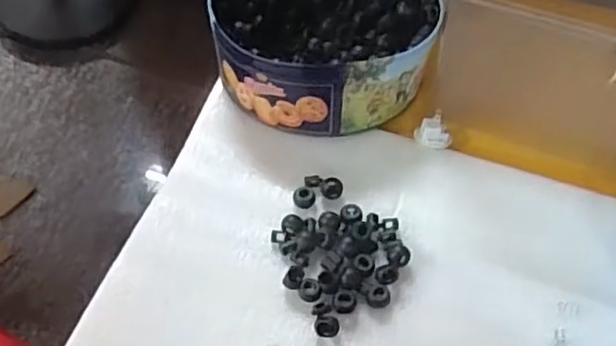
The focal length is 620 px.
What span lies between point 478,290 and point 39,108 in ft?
3.450

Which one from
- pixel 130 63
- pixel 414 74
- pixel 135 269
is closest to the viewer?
pixel 135 269

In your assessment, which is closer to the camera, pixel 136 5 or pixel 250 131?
pixel 250 131

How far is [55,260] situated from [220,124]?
665 mm

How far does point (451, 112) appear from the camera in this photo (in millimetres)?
580

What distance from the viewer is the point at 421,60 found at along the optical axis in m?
0.531

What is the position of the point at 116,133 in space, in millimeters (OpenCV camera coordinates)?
(-369, -70, 1222)

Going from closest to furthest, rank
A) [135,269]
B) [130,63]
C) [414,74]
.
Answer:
[135,269]
[414,74]
[130,63]

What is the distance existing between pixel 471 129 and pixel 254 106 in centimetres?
19.8

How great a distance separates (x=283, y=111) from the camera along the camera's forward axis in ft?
1.739

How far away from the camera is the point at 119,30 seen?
1324 mm

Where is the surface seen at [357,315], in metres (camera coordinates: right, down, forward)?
(0.036, 0.106, 0.451)

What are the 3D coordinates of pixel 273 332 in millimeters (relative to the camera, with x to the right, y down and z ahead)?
(-25, 116, 441)

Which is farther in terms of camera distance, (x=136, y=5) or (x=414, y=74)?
(x=136, y=5)

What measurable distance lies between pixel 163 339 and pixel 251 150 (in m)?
0.179

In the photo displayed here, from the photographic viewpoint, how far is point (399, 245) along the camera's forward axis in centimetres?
47.2

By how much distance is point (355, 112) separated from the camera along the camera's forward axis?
53.3cm

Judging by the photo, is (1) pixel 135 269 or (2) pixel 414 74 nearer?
(1) pixel 135 269

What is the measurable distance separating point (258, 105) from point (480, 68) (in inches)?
8.03

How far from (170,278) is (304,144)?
0.539ft

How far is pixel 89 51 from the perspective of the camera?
52.20 inches

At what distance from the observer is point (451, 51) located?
579 mm

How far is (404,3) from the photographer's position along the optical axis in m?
0.556
